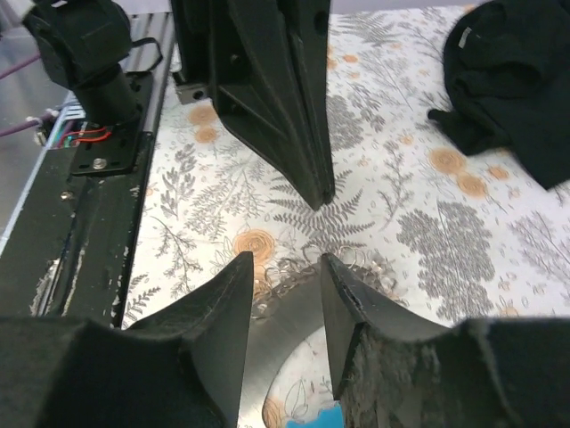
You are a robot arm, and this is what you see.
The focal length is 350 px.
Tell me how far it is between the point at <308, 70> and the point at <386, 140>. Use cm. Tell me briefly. Just about 28.2 cm.
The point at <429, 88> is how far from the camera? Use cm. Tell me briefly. Looks like 46.8 cm.
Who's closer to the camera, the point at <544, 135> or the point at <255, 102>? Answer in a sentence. The point at <255, 102> is the nearer one.
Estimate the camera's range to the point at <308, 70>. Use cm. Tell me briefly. 15.0 cm from the camera.
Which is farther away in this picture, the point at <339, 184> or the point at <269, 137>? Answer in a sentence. My answer is the point at <339, 184>.
